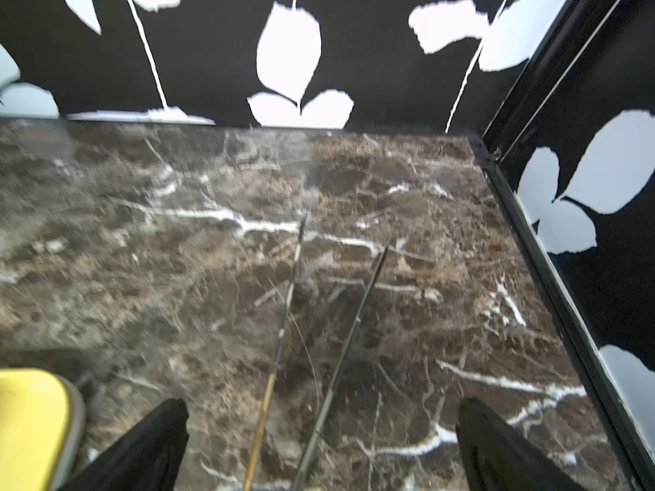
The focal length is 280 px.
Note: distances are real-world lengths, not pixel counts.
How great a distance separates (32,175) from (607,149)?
0.588 m

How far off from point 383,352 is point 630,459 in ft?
0.610

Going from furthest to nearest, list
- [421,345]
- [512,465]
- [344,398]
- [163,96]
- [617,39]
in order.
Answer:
[163,96] > [617,39] > [421,345] > [344,398] > [512,465]

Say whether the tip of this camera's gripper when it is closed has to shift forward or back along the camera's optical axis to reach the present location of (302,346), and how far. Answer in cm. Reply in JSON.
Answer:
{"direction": "forward", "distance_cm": 12.1}

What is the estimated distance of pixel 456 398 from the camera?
0.676ft

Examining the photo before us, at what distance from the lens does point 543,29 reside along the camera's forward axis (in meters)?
0.321

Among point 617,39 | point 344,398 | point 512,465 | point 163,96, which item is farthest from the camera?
point 163,96

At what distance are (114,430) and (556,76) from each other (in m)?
0.526

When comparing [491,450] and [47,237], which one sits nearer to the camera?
[491,450]

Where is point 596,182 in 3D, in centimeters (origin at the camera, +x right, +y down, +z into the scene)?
(27.4, -6.0, 29.2)

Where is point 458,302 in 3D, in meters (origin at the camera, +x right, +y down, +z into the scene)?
(0.116, 0.048, 0.248)

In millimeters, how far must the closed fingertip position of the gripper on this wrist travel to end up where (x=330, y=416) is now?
115

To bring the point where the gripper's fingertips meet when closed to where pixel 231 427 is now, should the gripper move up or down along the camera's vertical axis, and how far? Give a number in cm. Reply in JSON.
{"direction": "down", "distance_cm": 6.3}

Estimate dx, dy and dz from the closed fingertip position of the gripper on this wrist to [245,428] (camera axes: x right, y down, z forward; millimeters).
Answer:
(-54, 64, 89)

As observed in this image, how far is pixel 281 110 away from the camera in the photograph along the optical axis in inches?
14.47

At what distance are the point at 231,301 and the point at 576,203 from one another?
373mm

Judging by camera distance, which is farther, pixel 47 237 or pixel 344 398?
pixel 47 237

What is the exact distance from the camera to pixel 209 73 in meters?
0.329

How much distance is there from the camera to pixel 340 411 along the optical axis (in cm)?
19.4

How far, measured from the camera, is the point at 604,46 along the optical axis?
0.287m

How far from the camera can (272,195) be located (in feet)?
0.971

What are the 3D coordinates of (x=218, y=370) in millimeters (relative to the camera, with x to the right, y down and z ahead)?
(-82, 87, 200)

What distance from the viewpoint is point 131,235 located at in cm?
25.3

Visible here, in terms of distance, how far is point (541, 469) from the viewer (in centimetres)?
6.3

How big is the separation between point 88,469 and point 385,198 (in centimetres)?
29.0

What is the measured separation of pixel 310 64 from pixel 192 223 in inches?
8.74
